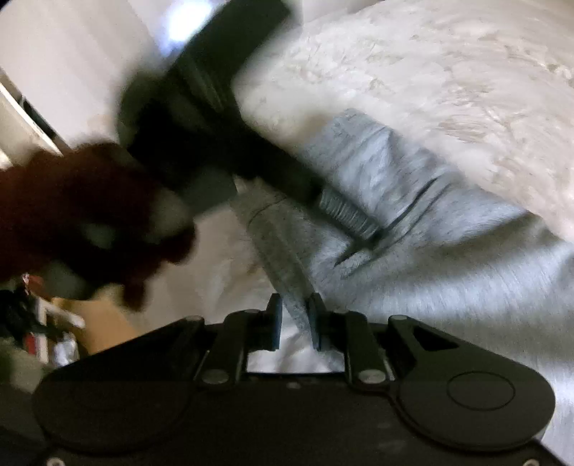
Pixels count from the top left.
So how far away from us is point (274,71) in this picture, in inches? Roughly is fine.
15 in
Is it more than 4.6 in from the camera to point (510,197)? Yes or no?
yes
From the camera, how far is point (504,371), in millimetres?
47 mm
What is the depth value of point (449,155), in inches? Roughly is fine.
8 in
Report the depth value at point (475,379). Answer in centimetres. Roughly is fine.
5 cm
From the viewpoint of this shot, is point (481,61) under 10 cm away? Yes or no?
no
